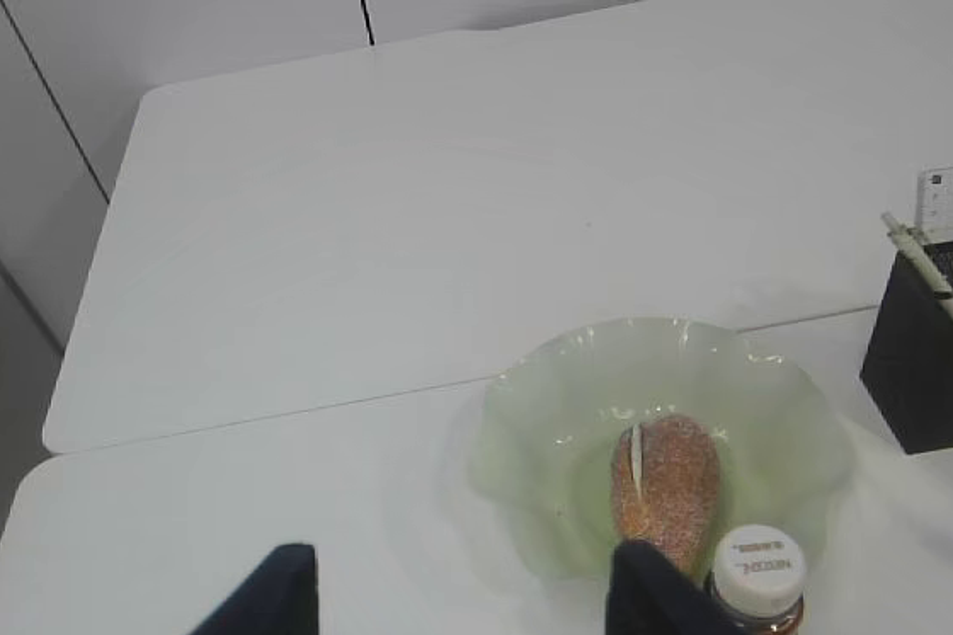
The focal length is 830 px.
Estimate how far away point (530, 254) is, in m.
0.725
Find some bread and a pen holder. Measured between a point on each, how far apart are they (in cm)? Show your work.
Bread: pixel (673, 509), depth ≈ 46.0 cm
Pen holder: pixel (926, 366), depth ≈ 49.2 cm
Offset in the image plane ≈ 17.4 cm
Depth offset = 49.2 - 46.0 = 3.2 cm
Distance = √(offset in the image plane² + depth offset²) = √(17.4² + 3.2²) = 17.7 cm
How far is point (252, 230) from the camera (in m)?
0.818
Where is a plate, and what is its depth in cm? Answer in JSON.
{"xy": [555, 412], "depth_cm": 56.6}
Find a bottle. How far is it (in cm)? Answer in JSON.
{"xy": [756, 579], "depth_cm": 30.9}
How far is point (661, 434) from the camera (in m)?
0.491
